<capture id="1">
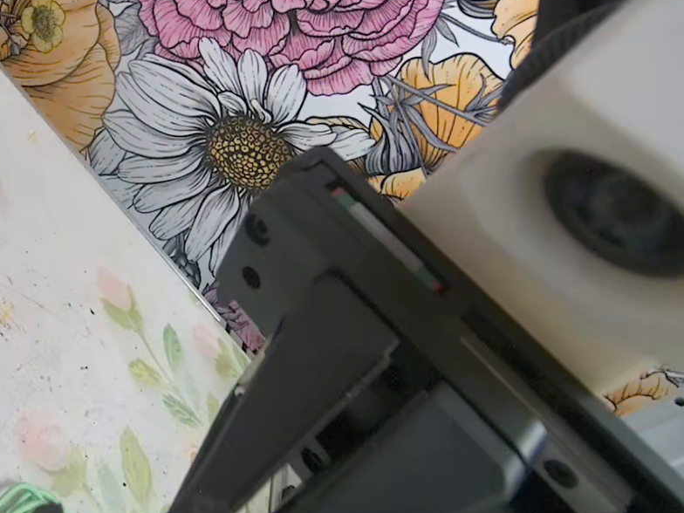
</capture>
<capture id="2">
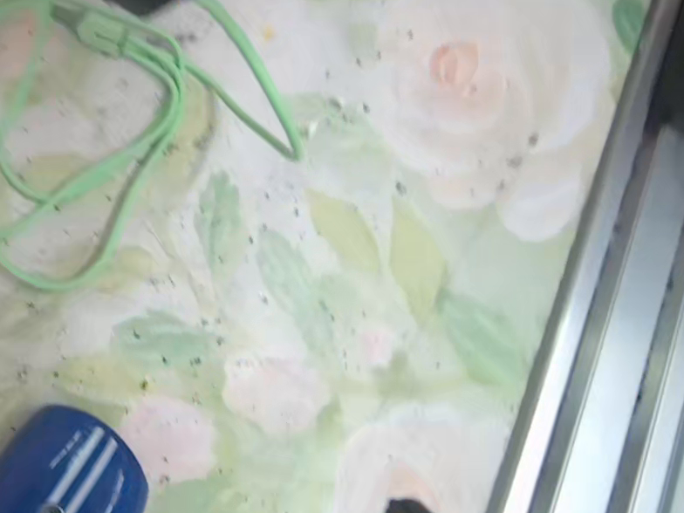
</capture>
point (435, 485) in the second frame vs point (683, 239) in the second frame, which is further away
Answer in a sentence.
Between point (435, 485) in the second frame and point (683, 239) in the second frame, the more distant from the lens is point (683, 239) in the second frame.
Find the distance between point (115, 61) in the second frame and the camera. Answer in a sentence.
Judging by eye, point (115, 61) in the second frame is 26.9 cm from the camera.
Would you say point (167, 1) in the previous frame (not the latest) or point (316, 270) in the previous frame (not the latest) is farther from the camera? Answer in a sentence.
Of point (167, 1) in the previous frame (not the latest) and point (316, 270) in the previous frame (not the latest), the more remote from the camera is point (167, 1) in the previous frame (not the latest).
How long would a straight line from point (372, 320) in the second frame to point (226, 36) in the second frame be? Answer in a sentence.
Point (372, 320) in the second frame and point (226, 36) in the second frame are 14.8 cm apart.
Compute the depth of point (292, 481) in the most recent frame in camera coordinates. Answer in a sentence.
Point (292, 481) in the most recent frame appears at a camera distance of 26.0 cm.
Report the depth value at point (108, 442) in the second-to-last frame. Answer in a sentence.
The range from the camera to point (108, 442) in the second-to-last frame is 41.3 cm.
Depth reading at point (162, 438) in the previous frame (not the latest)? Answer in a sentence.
The z-distance from the camera to point (162, 438) in the previous frame (not the latest) is 47.3 cm.
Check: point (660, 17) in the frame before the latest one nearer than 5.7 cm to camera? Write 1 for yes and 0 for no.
0
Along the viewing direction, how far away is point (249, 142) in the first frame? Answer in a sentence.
The camera is separated from point (249, 142) in the first frame by 67.9 cm.
